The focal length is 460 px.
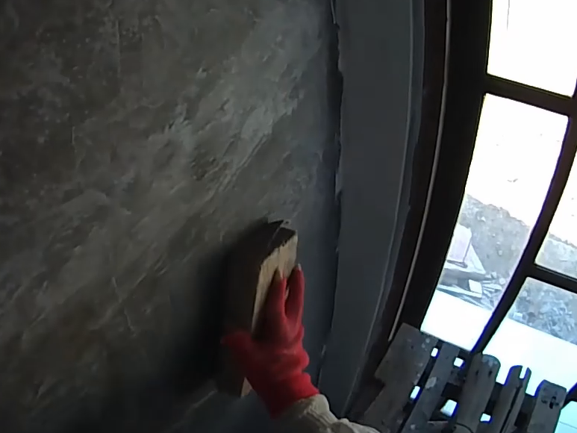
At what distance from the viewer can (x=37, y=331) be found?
11.92 inches

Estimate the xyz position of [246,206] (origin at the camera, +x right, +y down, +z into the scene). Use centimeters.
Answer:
(-4.7, -1.1, 51.0)

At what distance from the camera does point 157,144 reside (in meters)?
0.347

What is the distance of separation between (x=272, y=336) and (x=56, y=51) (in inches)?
15.86

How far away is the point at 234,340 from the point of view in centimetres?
52.3

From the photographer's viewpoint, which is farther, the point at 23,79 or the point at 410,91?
the point at 410,91

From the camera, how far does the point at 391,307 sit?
3.352ft

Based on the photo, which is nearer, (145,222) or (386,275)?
(145,222)

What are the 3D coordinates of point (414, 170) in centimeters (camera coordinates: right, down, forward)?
(21.6, -6.8, 74.9)

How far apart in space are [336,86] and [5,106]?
0.496m

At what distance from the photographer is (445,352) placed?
2.683ft

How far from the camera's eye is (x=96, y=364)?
0.383 m

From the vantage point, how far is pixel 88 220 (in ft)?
1.019

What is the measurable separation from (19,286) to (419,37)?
22.37 inches

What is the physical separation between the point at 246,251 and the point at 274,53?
0.233 metres

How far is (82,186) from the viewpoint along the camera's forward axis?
29.2cm

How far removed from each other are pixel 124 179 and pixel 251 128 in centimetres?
17.5

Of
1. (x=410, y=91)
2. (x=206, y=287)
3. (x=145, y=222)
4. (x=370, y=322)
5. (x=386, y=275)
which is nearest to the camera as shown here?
(x=145, y=222)

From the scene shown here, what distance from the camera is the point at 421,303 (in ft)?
3.446

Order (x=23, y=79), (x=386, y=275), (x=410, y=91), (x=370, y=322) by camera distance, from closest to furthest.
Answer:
1. (x=23, y=79)
2. (x=410, y=91)
3. (x=386, y=275)
4. (x=370, y=322)

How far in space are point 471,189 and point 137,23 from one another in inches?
126.36

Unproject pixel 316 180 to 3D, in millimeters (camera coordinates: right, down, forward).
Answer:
(41, -50, 674)
